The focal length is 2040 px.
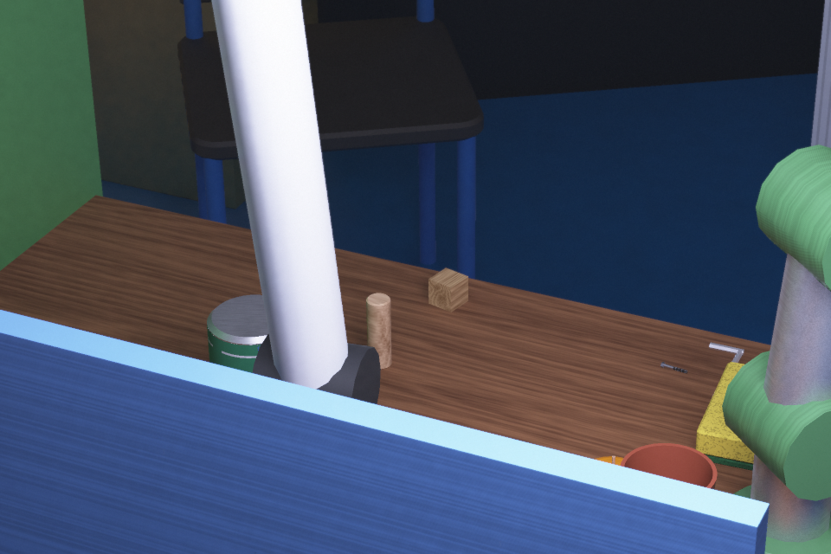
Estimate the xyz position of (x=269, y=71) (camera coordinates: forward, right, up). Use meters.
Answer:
(1.200, -0.086, 0.121)

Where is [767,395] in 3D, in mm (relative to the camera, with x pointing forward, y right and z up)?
(1468, 254, -85)

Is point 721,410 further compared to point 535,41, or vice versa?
point 535,41

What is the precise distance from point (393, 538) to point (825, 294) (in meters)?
0.471

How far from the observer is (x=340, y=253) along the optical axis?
6.425ft

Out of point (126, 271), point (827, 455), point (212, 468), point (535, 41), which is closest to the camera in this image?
point (212, 468)

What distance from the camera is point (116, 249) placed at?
1.969 meters

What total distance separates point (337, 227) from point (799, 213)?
2.351 metres

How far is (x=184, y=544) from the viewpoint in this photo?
1.127 meters

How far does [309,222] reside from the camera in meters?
1.284

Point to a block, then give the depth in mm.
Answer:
(448, 290), 1852 mm

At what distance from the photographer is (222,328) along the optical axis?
1.633m

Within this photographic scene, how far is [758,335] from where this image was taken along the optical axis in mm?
3367

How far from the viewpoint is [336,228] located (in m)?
3.700

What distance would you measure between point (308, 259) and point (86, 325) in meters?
0.597

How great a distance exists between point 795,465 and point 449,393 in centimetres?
38.6

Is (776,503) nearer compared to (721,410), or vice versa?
(776,503)

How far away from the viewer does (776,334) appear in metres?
1.447
